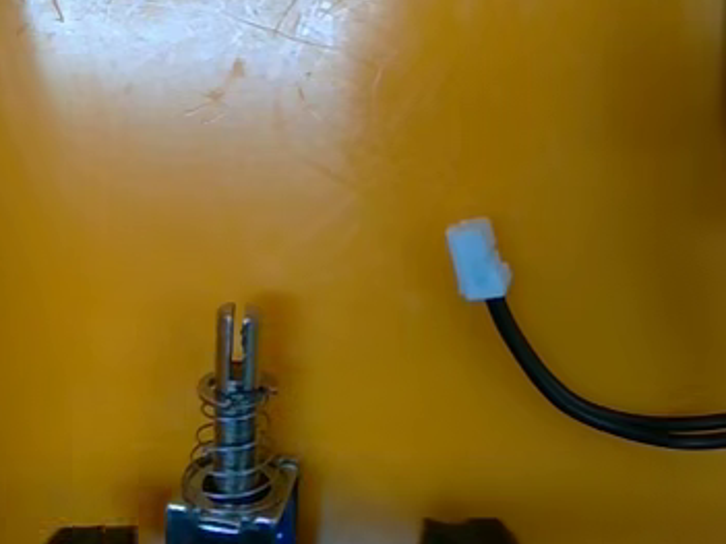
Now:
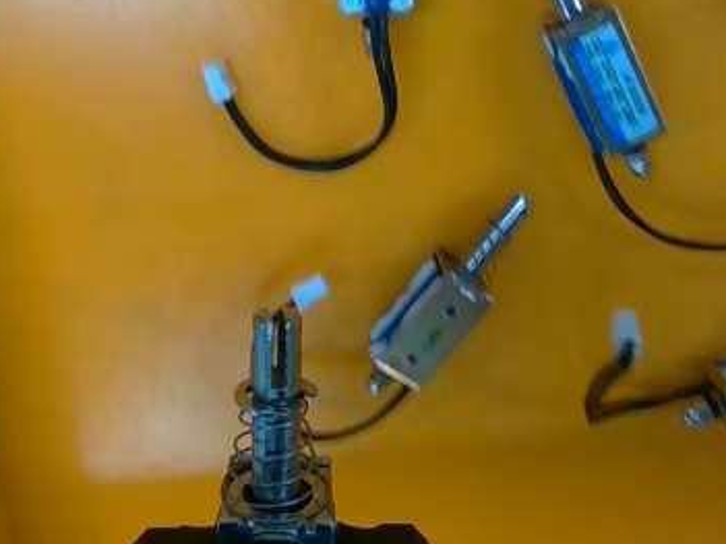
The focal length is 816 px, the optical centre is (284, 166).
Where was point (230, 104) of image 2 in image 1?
[498, 304]
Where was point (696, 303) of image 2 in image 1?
out of view
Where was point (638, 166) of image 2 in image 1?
out of view
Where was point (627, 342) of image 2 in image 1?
out of view
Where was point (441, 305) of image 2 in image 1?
out of view
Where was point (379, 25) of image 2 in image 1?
out of view
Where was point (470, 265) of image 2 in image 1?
out of view
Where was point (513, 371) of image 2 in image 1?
out of view
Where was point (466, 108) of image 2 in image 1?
out of view
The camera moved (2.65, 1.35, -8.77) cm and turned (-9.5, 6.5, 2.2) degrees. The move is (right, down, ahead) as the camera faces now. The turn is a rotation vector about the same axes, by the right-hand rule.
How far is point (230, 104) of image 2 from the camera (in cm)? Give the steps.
Match in image 1: (498, 304)
Lens distortion: small
With the camera's turn undone = (498, 304) rotated by (9.5, -6.5, -2.2) degrees = (402, 159)
Parallax in x = 402 - 230 = 172 px
Pixels from centre = 402 - 284 = 118 px
Depth = (focal length * move right - pixels from centre * move ahead) / parallax = (816 * 2.65 - 118 * (-8.77)) / 172 = (2162.4 - (-1034.86)) / 172 = 3197.26 / 172 = 18.6 cm
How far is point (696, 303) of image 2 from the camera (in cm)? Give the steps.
Match in image 1: out of view, so can't triangulate
Depth: about 19.8 cm
